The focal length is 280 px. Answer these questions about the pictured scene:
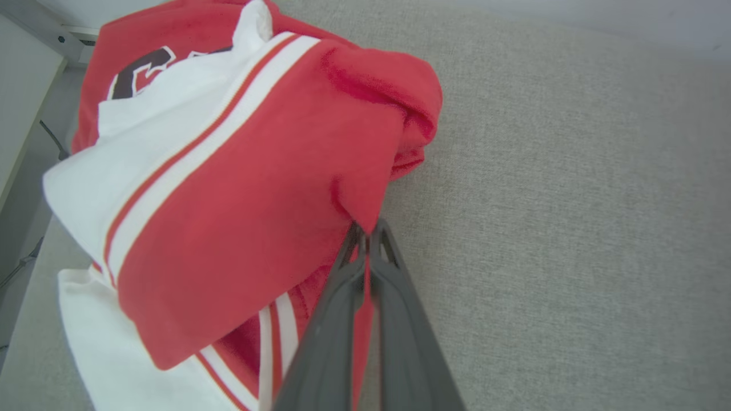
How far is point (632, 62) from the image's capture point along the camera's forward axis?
16.6cm

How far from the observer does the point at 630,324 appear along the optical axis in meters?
0.124

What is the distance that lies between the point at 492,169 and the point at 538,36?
103mm

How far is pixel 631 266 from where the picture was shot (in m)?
0.130

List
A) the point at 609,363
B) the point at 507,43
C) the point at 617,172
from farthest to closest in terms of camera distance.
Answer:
the point at 507,43
the point at 617,172
the point at 609,363

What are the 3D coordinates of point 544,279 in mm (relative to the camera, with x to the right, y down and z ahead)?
(86, 40, 132)

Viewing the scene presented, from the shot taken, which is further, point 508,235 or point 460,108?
point 460,108

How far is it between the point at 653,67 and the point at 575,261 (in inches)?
5.58

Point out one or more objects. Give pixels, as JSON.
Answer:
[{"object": "jersey", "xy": [240, 170]}]

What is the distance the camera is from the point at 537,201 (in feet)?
0.463

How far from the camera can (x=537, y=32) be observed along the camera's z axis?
17.6cm

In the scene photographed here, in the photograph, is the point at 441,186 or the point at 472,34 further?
the point at 472,34

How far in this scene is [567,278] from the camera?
13.1 cm

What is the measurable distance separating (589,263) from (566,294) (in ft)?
0.063

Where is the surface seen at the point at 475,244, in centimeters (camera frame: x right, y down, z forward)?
(5.5, 2.3, 13.8)

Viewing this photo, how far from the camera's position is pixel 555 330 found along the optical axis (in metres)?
0.126

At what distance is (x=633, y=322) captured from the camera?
0.407ft

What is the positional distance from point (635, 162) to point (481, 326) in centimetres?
12.2
